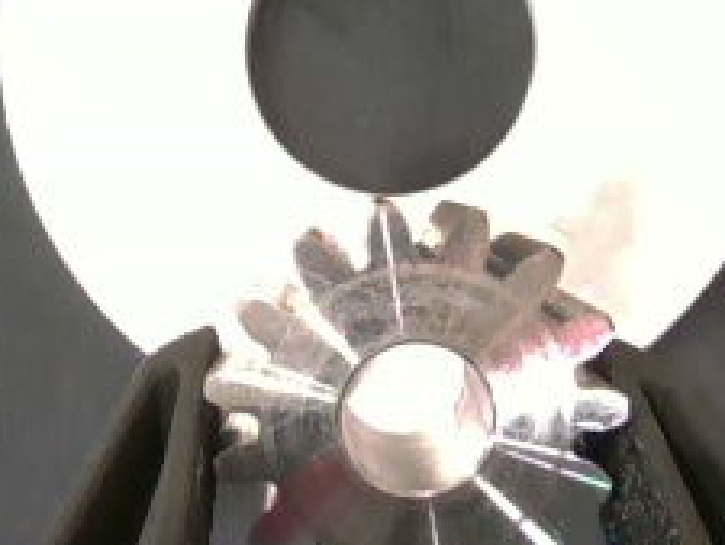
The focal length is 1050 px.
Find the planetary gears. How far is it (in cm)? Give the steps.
Location: (407, 417)
Edge pixels: (235, 310), (592, 489)
Span in pixels = sqrt((592 - 235)**2 + (489 - 310)**2) = 399 px
True span ~ 4.0 cm
Distance = focal length * true span / span in pixels = 1050 * 4.0 / 399 = 10.5 cm
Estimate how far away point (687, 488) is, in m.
0.099
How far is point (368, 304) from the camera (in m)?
0.105
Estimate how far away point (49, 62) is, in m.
0.183
